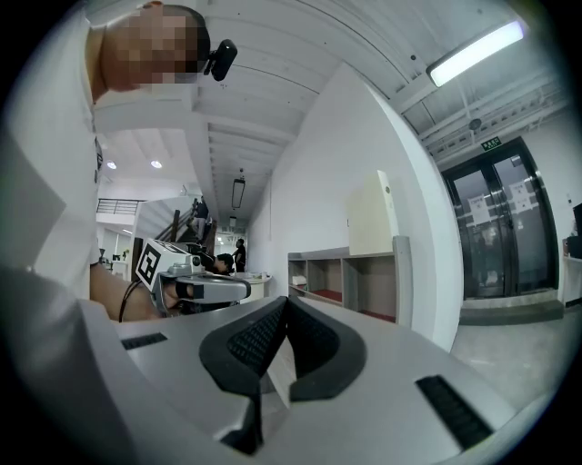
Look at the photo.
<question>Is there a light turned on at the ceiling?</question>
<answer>Yes, a long bright light is on at the upper right of the ceiling.</answer>
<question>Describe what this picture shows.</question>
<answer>A fisheye view over a gripper's black jaws shows a white room with a person in a white shirt on the left, a low shelf unit by a wall, and dark-framed glass doors on the right.</answer>
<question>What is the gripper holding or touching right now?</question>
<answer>The gripper doesn't appear to be holding anything.</answer>
<question>Which would the camera see as farther away: the spot seen at (371,215) or point (360,141)?</question>
<answer>Point (360,141).</answer>
<question>Which is the more faraway one, point (334,127) or point (174,183)?</question>
<answer>Point (174,183).</answer>
